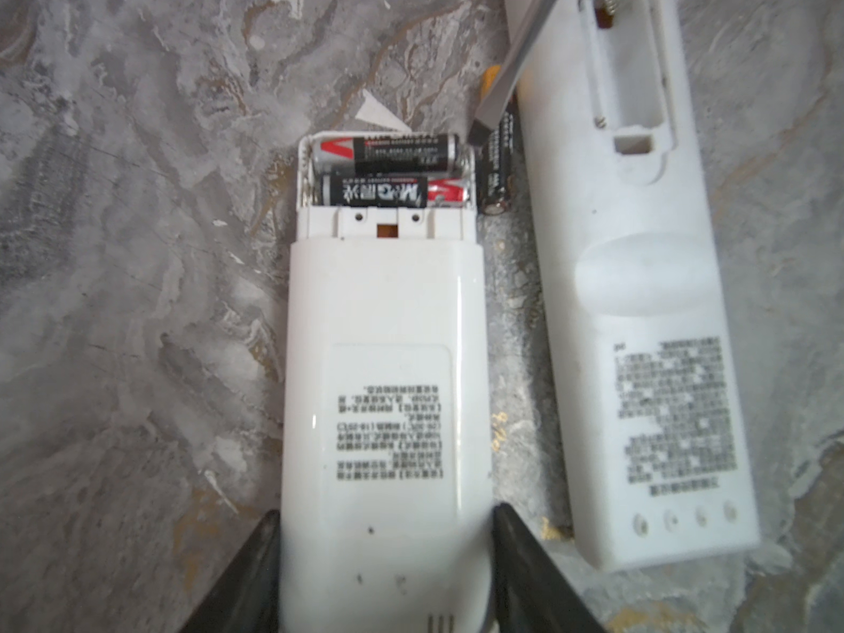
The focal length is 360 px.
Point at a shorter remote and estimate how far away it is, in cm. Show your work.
Location: (383, 337)
Opposite edges: (285, 381), (488, 381)
Apparent size = 488 - 285 = 203 px
Actual size ≈ 5.2 cm
Distance from the camera = focal length * actual size / apparent size = 360 * 5.2 / 203 = 9.2 cm
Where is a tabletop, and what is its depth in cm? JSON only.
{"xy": [79, 269], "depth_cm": 10.9}
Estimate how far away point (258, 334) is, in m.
0.110
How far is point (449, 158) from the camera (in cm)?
10.3
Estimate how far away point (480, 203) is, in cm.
11.4
